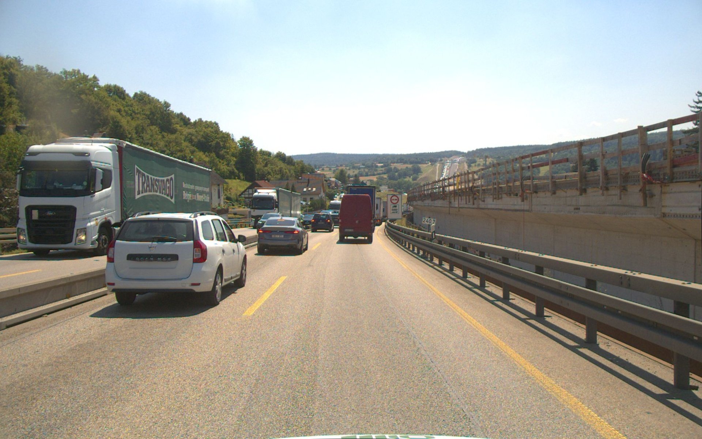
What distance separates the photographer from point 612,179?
17.9 m

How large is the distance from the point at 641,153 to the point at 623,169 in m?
1.46

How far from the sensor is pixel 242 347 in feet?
22.7

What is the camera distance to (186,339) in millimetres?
7398

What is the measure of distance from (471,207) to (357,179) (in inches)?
706

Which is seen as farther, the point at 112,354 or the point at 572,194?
the point at 572,194

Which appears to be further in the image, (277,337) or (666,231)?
(666,231)

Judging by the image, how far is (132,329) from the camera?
7.89m

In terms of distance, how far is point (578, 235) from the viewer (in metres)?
22.9

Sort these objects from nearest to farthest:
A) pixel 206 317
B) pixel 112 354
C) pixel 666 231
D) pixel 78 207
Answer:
pixel 112 354
pixel 206 317
pixel 666 231
pixel 78 207

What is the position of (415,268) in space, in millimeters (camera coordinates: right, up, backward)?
(1744, -1502, -17604)

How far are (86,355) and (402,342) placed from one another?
3602 mm

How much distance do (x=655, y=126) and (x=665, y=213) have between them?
85.8 inches

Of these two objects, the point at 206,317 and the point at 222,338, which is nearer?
the point at 222,338

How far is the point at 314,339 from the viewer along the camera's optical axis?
291 inches

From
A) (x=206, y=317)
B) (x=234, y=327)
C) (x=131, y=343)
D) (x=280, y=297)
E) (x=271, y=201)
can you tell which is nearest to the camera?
(x=131, y=343)

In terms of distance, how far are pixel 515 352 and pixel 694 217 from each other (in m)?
9.32

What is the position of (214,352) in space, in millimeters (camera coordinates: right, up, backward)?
(-1623, -1481, -6714)

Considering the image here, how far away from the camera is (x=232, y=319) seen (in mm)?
8737

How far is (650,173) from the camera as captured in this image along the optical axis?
15635 mm

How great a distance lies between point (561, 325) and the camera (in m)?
8.61

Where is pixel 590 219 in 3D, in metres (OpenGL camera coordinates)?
(8.02, -0.12, -20.24)

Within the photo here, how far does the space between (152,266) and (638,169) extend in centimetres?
1329
